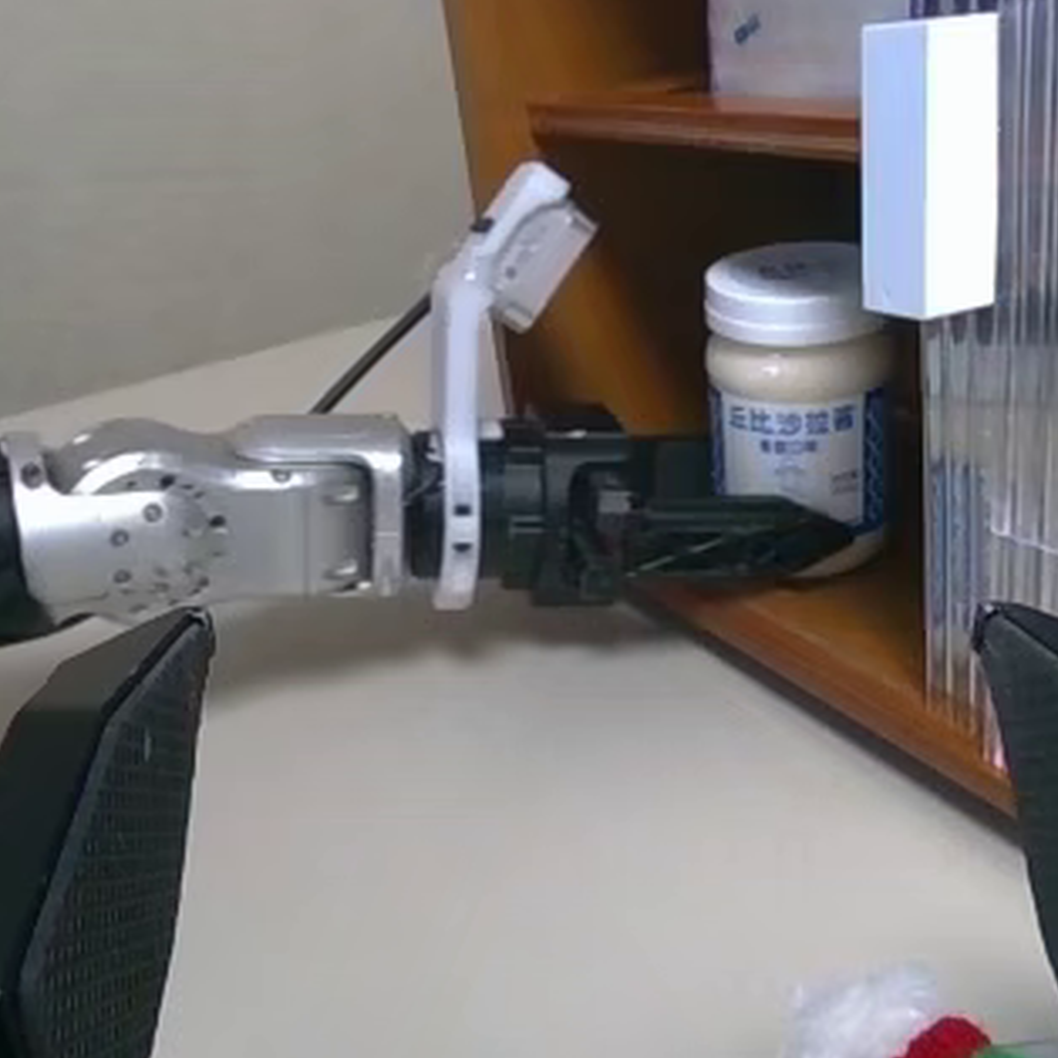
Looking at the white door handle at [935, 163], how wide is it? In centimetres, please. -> The true width of the white door handle at [935, 163] is 3 centimetres.
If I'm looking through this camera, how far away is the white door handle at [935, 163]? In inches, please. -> Seen from the camera, the white door handle at [935, 163] lies at a depth of 10 inches.
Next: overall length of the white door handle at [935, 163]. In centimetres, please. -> The span of the white door handle at [935, 163] along its longest direction is 6 centimetres.
